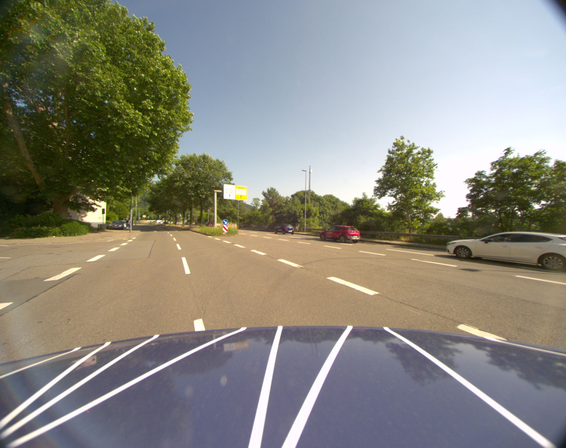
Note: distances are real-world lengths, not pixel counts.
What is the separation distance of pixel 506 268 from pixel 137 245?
19761 mm

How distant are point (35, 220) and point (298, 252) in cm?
2352

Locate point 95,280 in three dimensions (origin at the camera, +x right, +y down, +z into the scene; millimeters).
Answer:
(-5280, 1587, 5731)

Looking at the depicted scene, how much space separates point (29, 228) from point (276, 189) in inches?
1451

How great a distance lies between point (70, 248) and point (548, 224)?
1114 inches

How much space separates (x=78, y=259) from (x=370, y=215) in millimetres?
28779

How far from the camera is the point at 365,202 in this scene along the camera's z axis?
2628cm

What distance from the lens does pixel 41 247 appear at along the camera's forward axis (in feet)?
40.8

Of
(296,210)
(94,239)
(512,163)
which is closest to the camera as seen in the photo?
(512,163)

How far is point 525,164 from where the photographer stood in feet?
44.3

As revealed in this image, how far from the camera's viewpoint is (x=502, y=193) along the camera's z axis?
1373cm

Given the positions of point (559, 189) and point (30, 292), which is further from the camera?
point (559, 189)

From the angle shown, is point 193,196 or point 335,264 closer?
point 335,264

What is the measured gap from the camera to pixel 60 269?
7021 mm

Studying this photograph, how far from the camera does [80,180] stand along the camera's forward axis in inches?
658

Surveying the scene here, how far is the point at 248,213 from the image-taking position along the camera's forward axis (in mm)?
54570

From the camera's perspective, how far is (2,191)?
691 inches

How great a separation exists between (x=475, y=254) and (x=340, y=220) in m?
19.6

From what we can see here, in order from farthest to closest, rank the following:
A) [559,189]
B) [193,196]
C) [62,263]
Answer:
[193,196] > [559,189] > [62,263]

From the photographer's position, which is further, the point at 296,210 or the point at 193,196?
the point at 296,210

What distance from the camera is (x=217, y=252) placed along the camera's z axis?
10951 millimetres

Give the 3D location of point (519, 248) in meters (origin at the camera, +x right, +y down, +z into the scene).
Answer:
(9.69, 1.02, 8.59)

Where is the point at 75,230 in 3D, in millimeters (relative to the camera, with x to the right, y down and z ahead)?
(-18006, 513, 17652)
